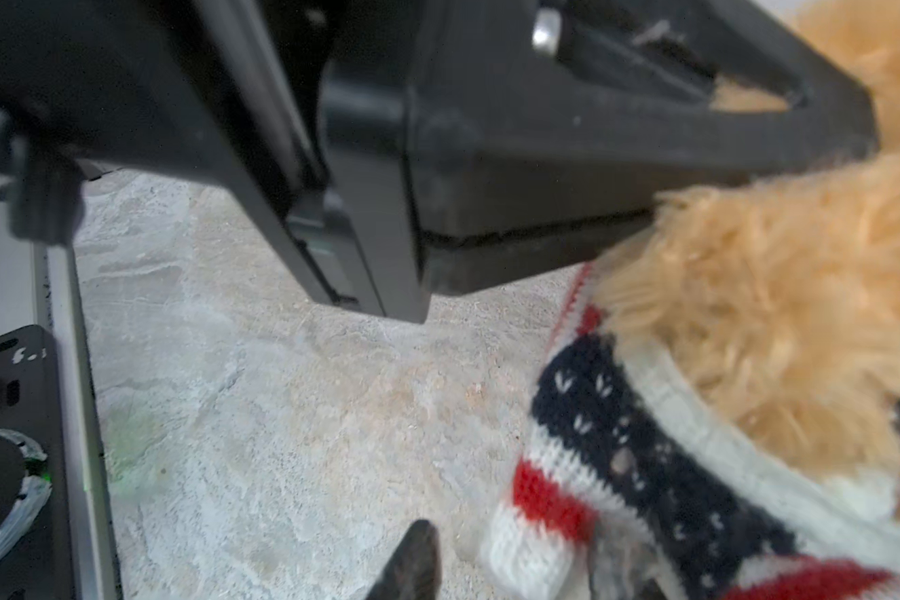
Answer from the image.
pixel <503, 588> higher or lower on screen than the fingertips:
lower
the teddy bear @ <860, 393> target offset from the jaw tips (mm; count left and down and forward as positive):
-52, -45, -10
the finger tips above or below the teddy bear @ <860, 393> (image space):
below
